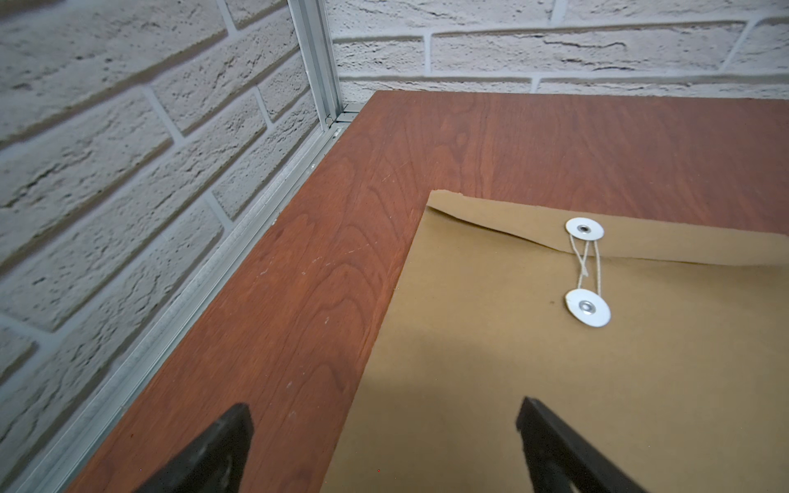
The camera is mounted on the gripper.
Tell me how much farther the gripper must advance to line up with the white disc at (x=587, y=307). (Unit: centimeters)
7.5 centimeters
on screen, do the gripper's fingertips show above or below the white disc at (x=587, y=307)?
Below
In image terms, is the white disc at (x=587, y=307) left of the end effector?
No
